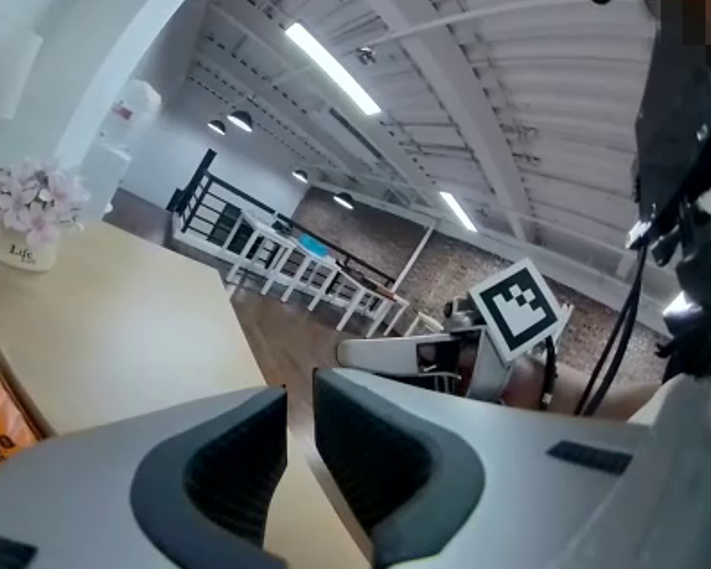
| range to the point at (x=354, y=379) | 105 mm |
| depth to the point at (x=473, y=167) | 3343 mm |
| depth of the point at (x=523, y=164) | 2767 mm |
